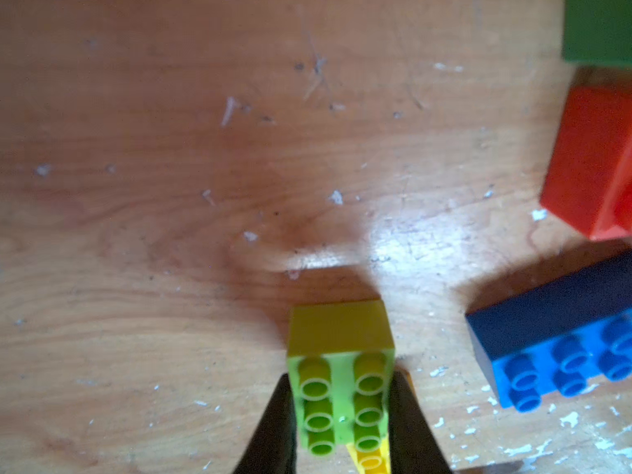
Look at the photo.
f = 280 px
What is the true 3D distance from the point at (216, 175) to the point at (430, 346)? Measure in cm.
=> Best guess: 9.9 centimeters.
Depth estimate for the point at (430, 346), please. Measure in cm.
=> The point at (430, 346) sits about 11.0 centimeters away.
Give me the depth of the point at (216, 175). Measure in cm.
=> That's 7.2 centimeters.
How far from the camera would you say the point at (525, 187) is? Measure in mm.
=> Approximately 75 millimeters.
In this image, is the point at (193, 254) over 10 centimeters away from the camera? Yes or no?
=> no
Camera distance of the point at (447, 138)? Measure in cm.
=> Approximately 6.8 centimeters.
